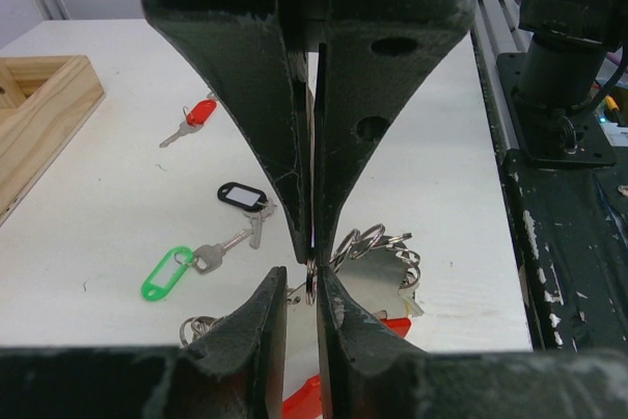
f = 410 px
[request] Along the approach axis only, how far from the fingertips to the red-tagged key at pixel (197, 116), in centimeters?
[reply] 28.2 cm.
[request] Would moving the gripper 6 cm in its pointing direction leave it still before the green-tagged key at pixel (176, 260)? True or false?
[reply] True.
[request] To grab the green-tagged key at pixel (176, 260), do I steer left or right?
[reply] Left.
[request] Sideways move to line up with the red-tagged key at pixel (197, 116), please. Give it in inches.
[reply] Left 4.4 in.
